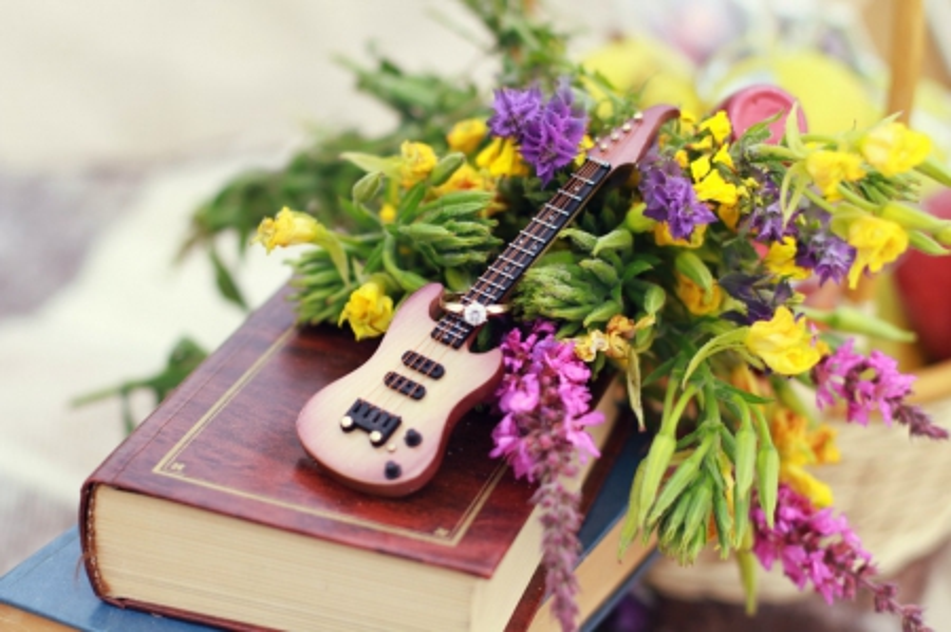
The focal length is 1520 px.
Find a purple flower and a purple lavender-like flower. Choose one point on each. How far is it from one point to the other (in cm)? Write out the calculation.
Purple flower: at (539, 125), depth ≈ 50.5 cm
Purple lavender-like flower: at (869, 389), depth ≈ 50.5 cm
Difference in the image plane ≈ 14.0 cm
Depth difference = 50.5 − 50.5 = 0.0 cm
Distance = √(difference in the image plane² + depth difference²) = √(14.0² + 0.0²) = 14.0 cm
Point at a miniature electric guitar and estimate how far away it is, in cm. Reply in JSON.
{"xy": [438, 356], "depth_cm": 48.5}
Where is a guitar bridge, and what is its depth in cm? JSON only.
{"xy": [370, 421], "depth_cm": 47.2}
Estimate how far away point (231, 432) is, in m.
0.495
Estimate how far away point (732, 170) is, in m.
0.483
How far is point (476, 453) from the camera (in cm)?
49.2
